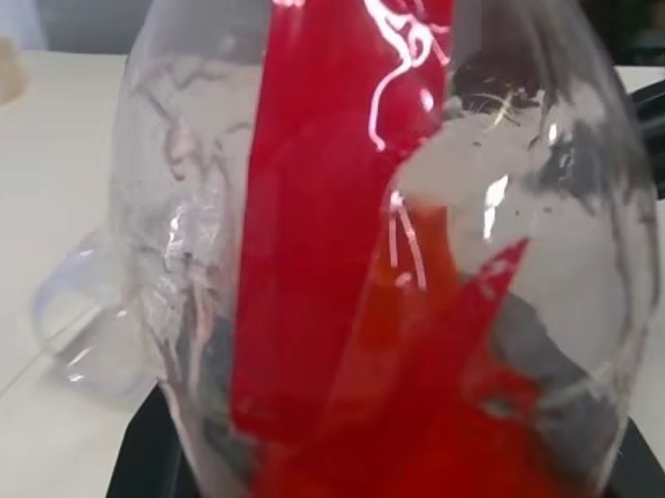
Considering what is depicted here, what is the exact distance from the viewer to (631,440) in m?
0.075

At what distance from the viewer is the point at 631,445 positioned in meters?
0.073

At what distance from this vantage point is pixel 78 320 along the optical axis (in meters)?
0.328

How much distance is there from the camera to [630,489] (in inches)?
2.53

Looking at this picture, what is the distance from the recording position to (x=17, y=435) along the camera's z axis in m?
0.274

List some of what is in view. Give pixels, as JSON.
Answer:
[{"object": "red label", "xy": [343, 167]}]
